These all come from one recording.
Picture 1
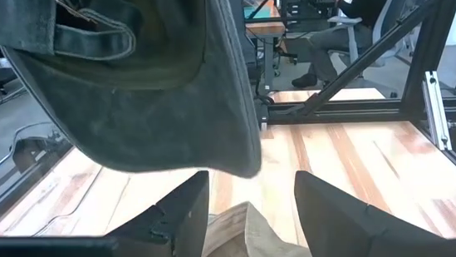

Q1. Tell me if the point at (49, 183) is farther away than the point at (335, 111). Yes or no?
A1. No

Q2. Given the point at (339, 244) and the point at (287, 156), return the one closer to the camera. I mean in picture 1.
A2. The closer one is the point at (339, 244).

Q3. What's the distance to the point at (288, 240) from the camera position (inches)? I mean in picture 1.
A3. Around 13.3 inches.

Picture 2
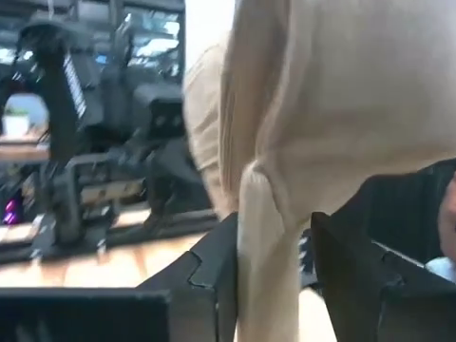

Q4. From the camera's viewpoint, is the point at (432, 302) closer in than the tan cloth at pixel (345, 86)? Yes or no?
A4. Yes

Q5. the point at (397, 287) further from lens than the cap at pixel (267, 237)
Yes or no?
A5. No

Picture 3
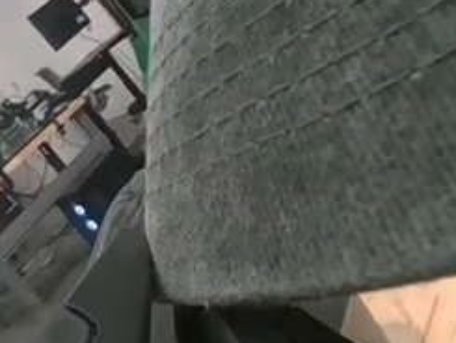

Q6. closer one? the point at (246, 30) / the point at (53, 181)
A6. That would be the point at (246, 30).

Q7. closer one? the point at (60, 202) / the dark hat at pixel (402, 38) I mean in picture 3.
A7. The dark hat at pixel (402, 38) is nearer.

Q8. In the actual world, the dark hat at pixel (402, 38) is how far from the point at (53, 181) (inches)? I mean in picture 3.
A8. Best guess: 140.9 inches.

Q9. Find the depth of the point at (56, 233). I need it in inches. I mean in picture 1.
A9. Depth: 14.9 inches.

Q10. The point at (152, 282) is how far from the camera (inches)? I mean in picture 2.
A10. Its depth is about 2.4 inches.

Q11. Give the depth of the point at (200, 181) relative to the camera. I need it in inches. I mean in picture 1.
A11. The point at (200, 181) sits about 3.7 inches away.

